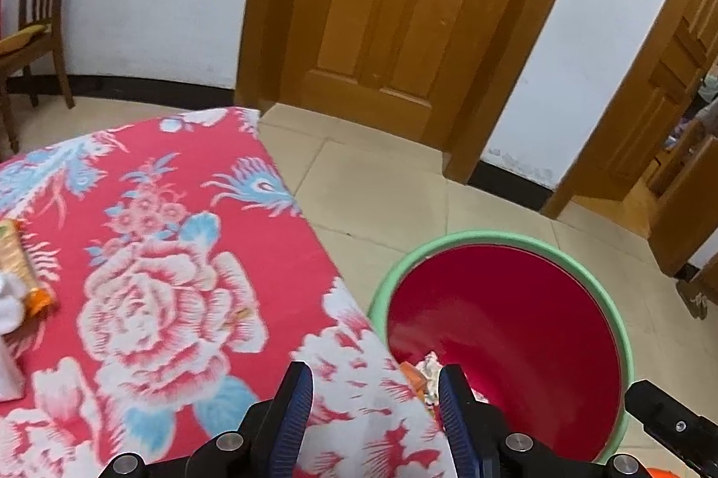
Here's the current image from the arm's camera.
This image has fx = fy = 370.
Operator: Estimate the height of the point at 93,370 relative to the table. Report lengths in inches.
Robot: It's 0.0in up.
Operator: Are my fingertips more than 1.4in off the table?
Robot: Yes.
